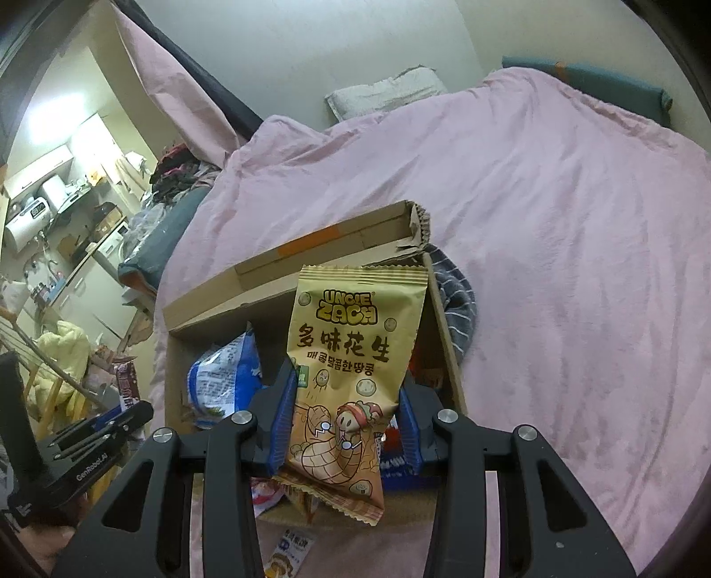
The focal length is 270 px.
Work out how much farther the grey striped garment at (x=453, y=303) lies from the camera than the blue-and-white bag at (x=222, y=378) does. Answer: 4.7 cm more distance.
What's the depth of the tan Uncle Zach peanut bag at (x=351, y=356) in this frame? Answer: Roughly 10.2 cm.
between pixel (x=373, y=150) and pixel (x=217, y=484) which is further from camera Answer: Pixel (x=373, y=150) is the more distant one.
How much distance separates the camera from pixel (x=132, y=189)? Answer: 214.7 cm or so.
